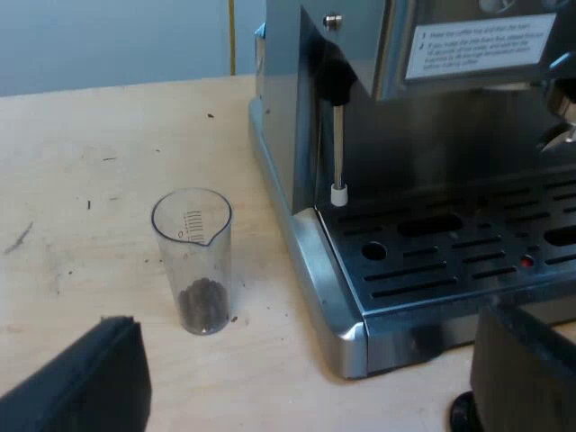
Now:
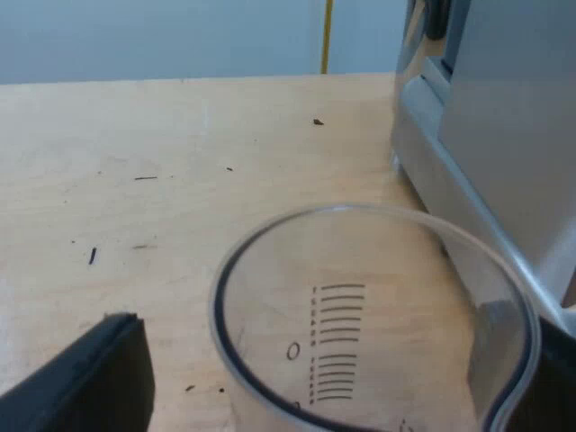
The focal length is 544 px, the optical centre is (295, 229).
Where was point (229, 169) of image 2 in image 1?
[158, 150]
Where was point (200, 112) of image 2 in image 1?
[137, 111]
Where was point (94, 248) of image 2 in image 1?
[89, 201]
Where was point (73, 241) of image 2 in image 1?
[77, 197]
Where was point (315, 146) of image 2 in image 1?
[208, 132]
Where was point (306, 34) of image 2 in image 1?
[214, 16]
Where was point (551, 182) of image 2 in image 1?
[285, 166]
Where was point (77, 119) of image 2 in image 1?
[60, 120]
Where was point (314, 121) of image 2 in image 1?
[208, 114]
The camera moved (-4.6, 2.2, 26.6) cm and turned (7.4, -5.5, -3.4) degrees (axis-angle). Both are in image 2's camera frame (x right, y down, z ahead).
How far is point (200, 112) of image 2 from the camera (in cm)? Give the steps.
Match in image 1: (137, 111)
Lens distortion: small
Without the rotation = (137, 111) rotated by (-7.4, 5.5, 3.4) degrees = (200, 178)
Disparity in y = 178 - 112 = 66 px
Pixels from centre = 178 - 229 = -51 px
Depth = (focal length * move down - pixels from centre * move ahead) / disparity = (544 * 2.2 - (-51) * 26.6) / 66 = (1196.8 - (-1356.6)) / 66 = 2553.4 / 66 = 38.7 cm
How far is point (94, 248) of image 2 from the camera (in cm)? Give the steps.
Match in image 1: (89, 201)
Lens distortion: small
Without the rotation = (89, 201) rotated by (-7.4, 5.5, 3.4) degrees = (147, 261)
Disparity in x = 147 - 94 = 53 px
Pixels from centre = 147 - 295 = -148 px
Depth = (focal length * move right - pixels from centre * move ahead) / disparity = (544 * (-4.6) - (-148) * 26.6) / 53 = (-2502.4 - (-3936.8)) / 53 = 1434.4 / 53 = 27.1 cm
